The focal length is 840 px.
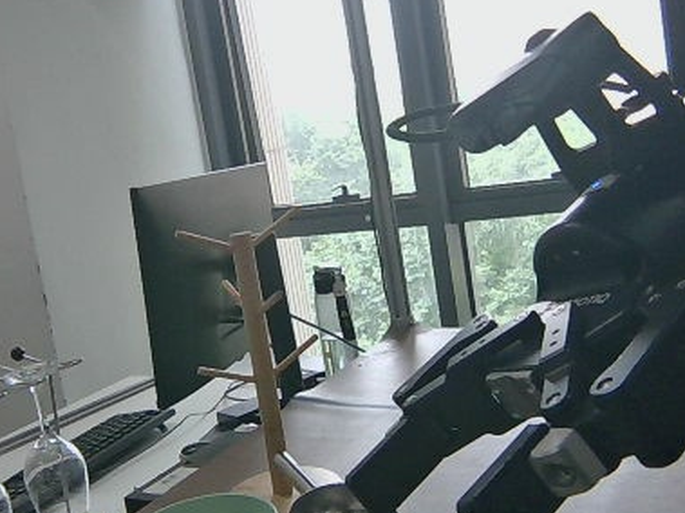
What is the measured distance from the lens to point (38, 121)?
8.238ft

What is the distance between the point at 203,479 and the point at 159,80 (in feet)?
7.656

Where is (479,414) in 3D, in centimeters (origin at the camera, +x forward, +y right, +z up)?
(37.1, 6.0, -6.9)

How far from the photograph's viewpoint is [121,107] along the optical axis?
2.865 m

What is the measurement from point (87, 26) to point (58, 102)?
0.305 metres

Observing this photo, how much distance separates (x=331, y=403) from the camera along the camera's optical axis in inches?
47.73

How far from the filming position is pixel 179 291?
123.4 centimetres

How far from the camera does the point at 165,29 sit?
3.101m

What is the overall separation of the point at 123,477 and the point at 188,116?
2156 millimetres

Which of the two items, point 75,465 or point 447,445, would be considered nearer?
point 447,445

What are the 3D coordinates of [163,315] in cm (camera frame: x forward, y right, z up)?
(118.5, -25.4, -8.3)

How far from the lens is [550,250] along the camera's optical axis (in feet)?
1.211

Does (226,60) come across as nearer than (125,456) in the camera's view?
No

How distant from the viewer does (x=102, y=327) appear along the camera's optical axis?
106.37 inches

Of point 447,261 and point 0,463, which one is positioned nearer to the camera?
point 0,463

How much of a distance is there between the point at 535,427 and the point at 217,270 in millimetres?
1079

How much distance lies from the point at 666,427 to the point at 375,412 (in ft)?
2.820

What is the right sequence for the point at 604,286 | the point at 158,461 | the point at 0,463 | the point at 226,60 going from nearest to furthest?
the point at 604,286 → the point at 158,461 → the point at 0,463 → the point at 226,60

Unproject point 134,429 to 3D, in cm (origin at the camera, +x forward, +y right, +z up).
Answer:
(144.8, -36.0, -29.9)

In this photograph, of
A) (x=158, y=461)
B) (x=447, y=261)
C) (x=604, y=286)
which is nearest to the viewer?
(x=604, y=286)

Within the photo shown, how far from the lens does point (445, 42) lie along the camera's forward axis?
9.553 ft

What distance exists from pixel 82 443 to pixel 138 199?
1.720 feet

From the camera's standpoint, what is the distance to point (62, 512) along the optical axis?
1.080m
